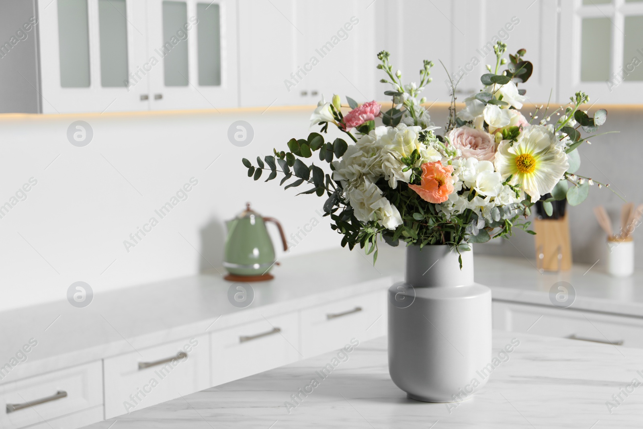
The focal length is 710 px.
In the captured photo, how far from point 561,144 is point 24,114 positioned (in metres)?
1.72

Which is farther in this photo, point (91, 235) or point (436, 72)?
point (436, 72)

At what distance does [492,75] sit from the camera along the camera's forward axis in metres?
1.17

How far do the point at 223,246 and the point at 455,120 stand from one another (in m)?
1.97

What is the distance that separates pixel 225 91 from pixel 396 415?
5.29 ft

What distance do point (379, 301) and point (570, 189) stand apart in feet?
5.75

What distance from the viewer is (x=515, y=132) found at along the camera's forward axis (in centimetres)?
112

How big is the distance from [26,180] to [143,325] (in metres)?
0.65

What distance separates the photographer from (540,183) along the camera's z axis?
112cm

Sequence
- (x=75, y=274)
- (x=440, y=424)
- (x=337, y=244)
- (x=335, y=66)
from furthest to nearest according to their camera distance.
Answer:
(x=337, y=244), (x=335, y=66), (x=75, y=274), (x=440, y=424)

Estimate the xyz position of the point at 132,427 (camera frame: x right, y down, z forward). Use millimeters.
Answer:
(-314, 355, 1178)

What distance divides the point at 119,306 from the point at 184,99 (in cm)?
73

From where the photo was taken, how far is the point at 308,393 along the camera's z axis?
1335mm

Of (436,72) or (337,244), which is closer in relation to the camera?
(436,72)

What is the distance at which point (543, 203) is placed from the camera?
3.96 feet

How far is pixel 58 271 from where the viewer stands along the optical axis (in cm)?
247

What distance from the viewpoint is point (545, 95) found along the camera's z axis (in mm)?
2760

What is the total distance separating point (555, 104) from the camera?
9.18ft

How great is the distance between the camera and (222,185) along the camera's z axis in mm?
3002

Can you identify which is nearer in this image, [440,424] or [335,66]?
[440,424]

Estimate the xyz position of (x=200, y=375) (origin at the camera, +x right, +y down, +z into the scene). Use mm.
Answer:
(-389, 516, 2270)

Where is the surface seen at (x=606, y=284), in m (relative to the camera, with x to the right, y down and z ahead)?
(1.09, 0.27, 2.71)

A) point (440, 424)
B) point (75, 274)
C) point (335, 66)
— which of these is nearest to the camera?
point (440, 424)
